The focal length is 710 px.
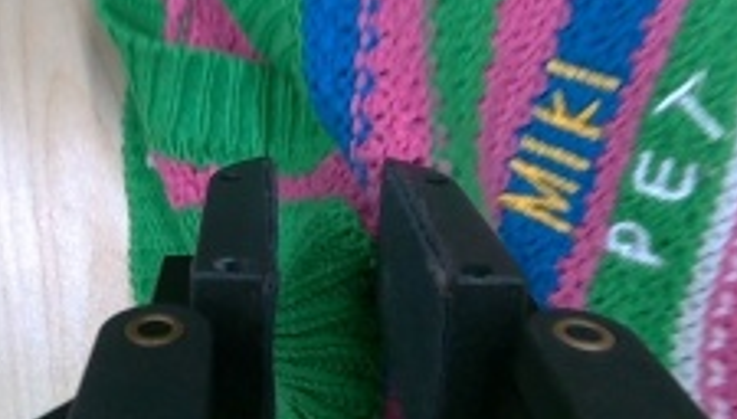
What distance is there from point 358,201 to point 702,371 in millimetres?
53

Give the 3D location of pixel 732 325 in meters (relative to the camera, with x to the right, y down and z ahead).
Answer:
(0.050, 0.016, 0.111)

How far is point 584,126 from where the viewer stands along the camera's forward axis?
0.399 ft

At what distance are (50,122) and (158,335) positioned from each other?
11.0 centimetres

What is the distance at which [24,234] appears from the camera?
0.501ft

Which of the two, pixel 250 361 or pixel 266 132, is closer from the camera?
pixel 250 361

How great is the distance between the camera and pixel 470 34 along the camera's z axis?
0.396 feet

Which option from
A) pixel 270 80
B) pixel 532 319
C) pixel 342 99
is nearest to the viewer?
pixel 532 319

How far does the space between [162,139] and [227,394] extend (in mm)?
69

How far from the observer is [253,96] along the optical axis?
13.0cm

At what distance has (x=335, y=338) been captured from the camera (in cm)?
10.1

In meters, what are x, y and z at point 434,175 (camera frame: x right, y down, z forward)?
(0.008, -0.005, 0.098)

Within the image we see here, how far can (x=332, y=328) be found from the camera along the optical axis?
101mm

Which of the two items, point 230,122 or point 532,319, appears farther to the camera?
point 230,122

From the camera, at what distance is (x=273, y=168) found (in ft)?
0.366

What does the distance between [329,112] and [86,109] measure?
82 mm

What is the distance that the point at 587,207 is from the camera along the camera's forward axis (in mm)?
119

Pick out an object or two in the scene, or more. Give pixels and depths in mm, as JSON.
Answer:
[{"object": "green ribbed hem", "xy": [319, 312], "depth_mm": 102}]
